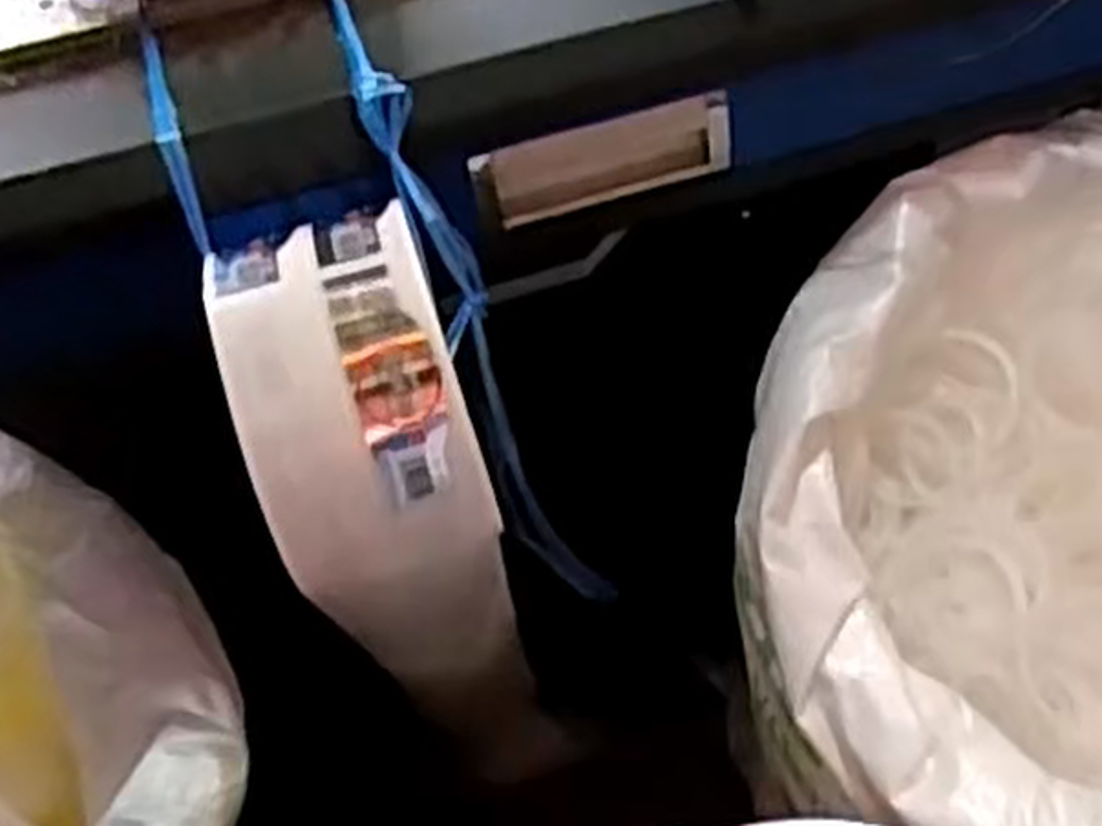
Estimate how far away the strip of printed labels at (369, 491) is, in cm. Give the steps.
Endpoints: (302, 225), (483, 778)
Actual size ≈ 23.2 cm
Size in pixels = √((483 - 302)² + (778 - 225)²) = 582 px
Focal length ≈ 1410 px
Depth = focal length · actual size / size in pixels = 1410 · 23.2 / 582 = 56.2 cm
